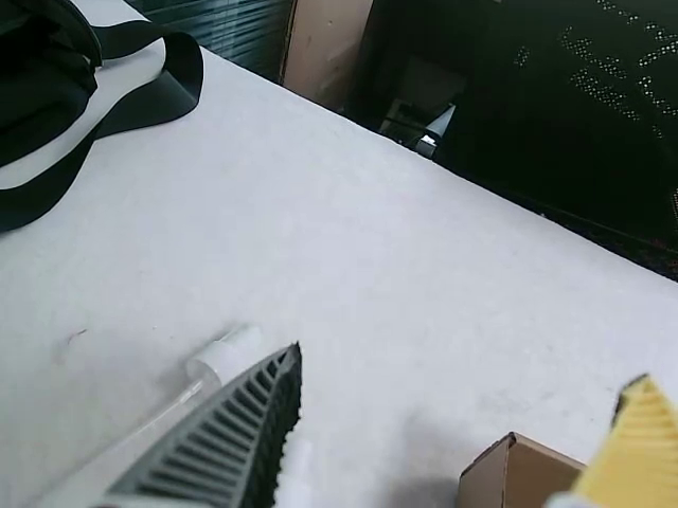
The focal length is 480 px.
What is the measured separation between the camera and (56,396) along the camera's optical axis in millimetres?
219

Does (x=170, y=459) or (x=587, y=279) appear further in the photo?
(x=587, y=279)

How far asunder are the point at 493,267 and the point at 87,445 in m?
0.300

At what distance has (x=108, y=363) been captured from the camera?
237 mm

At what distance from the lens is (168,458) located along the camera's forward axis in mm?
79

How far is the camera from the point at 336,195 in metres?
0.389

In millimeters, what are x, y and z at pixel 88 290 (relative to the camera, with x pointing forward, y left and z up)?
(262, 137, -19)

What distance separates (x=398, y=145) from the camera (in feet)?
1.563

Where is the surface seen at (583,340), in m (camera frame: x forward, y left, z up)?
(0.355, -0.179, -0.063)

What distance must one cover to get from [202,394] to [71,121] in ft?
0.732

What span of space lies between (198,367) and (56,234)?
126mm

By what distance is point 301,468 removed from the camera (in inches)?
9.04

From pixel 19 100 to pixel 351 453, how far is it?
291 millimetres

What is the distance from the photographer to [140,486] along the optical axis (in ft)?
0.245

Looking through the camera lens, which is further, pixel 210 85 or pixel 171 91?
pixel 210 85

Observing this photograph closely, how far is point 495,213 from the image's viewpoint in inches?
17.38

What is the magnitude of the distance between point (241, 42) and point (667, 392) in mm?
897

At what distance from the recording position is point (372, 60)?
4.668 feet

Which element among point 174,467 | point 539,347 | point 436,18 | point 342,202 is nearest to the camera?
point 174,467

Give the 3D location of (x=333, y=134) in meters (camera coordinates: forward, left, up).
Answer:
(0.454, 0.007, 0.114)

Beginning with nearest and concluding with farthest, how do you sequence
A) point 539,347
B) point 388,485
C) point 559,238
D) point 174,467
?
point 174,467 < point 388,485 < point 539,347 < point 559,238

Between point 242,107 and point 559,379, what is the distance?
344mm

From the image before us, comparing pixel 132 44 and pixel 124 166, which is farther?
pixel 132 44
